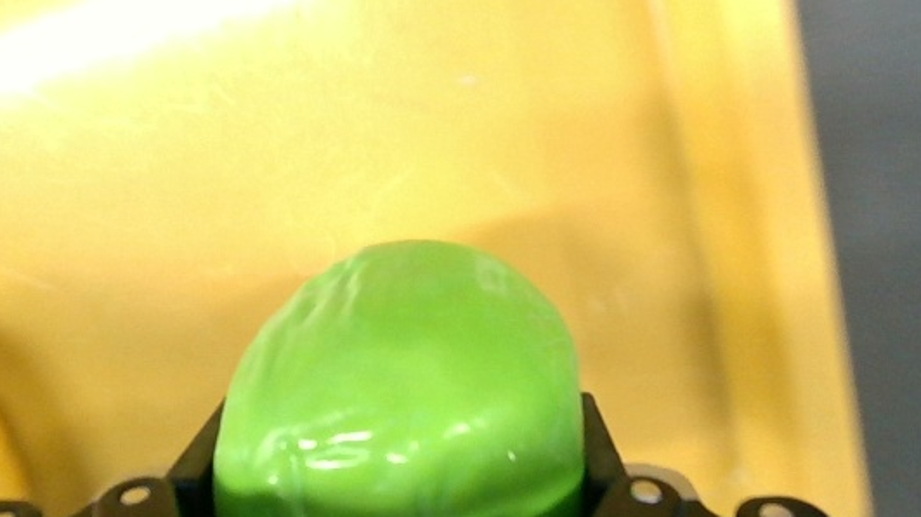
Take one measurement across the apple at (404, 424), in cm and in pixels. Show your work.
Physical size ≈ 6.2 cm
Opposite edges: (221, 424), (581, 424)
Apparent size = 581 − 221 = 360 px
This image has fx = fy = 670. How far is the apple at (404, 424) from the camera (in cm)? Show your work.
Distance = focal length × physical size / apparent size = 670 × 6.2 / 360 = 11.5 cm
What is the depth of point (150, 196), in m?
0.200
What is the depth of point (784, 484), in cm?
19.0
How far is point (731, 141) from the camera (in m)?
0.172
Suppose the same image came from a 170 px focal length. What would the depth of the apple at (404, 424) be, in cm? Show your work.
Distance = focal length × physical size / apparent size = 170 × 6.2 / 360 = 2.9 cm
